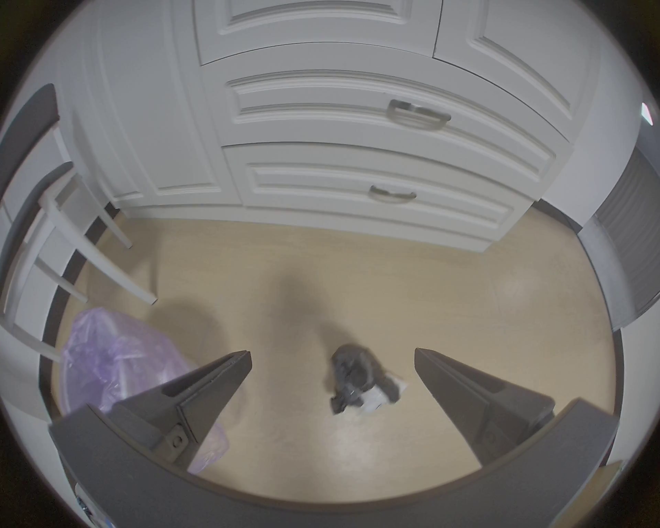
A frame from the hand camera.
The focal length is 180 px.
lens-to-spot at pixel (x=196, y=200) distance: 466 millimeters
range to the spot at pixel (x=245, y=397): 291 millimeters
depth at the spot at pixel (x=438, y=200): 377 millimeters
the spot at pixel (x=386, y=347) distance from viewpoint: 358 millimeters
